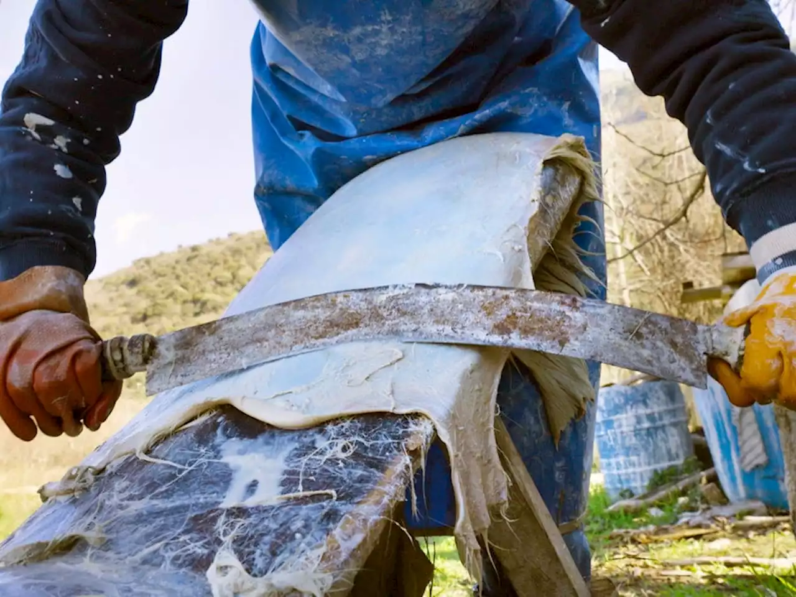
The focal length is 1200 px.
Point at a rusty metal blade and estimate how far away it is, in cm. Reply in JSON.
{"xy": [437, 328], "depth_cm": 102.3}
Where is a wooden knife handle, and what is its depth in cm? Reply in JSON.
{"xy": [127, 356], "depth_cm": 106.7}
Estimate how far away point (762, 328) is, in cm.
100.1
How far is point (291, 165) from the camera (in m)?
1.252
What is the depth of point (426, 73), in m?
1.179
